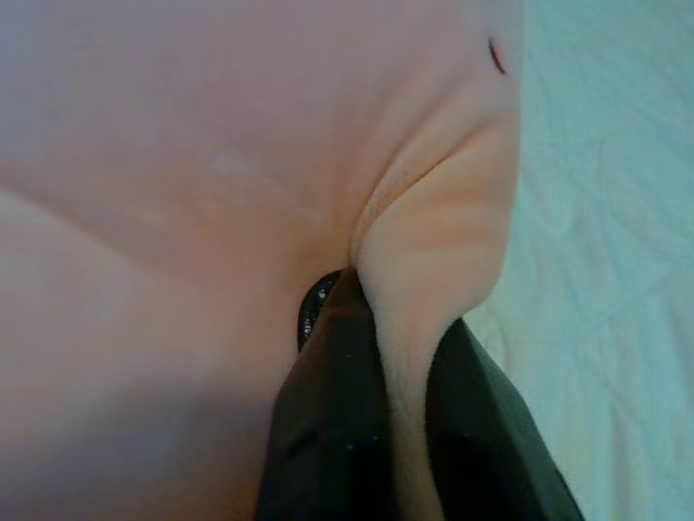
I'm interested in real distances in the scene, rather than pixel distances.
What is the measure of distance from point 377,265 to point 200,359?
3.8 cm

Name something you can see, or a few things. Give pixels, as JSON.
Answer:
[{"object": "white sheet", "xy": [607, 217]}, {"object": "pillow", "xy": [164, 164]}]

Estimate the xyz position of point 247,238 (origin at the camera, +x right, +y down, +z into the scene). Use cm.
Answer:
(-2.1, -0.4, 9.3)

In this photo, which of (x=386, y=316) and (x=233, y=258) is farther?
(x=233, y=258)

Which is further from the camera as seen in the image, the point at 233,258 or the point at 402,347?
the point at 233,258

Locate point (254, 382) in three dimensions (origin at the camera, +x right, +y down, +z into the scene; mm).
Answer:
(-18, 24, 84)

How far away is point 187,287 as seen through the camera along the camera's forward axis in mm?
87

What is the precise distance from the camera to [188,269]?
0.088 metres

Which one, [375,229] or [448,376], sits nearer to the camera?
[448,376]

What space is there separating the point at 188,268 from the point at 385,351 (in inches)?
1.81

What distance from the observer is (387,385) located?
0.204ft

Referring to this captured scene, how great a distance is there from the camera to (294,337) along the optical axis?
0.295 feet

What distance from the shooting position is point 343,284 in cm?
7.6

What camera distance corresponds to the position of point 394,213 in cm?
8.6

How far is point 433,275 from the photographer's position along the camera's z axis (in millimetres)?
76

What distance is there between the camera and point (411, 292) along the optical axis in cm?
7.1
